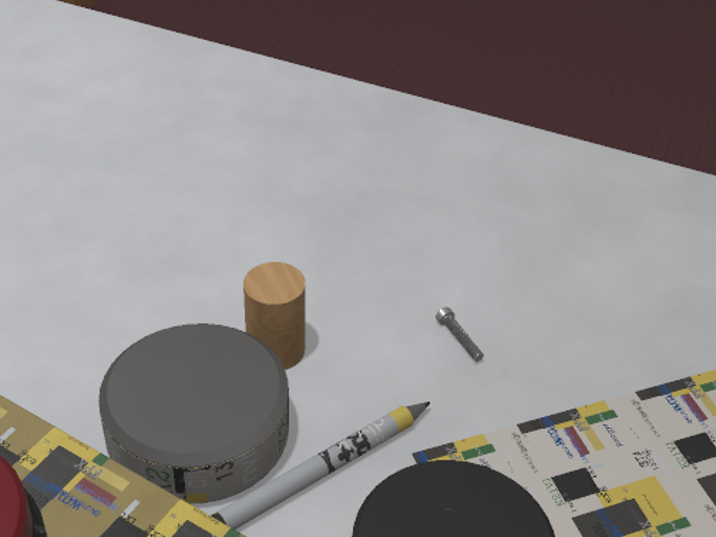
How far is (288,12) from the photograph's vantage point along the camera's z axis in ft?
6.81

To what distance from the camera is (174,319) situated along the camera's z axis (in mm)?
575

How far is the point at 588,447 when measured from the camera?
0.51m

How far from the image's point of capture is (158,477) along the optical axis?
47.6cm

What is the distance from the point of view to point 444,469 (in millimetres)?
336

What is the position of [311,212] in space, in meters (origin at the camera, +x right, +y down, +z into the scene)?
(-0.027, -0.032, 0.642)

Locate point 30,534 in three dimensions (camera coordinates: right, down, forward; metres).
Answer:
(-0.106, 0.086, 0.357)

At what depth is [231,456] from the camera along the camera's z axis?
0.47m

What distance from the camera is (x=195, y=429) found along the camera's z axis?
47.8 cm

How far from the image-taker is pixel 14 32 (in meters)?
0.78

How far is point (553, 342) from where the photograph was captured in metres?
0.57

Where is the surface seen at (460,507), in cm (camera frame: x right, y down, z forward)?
(3.1, 7.1, 32.6)
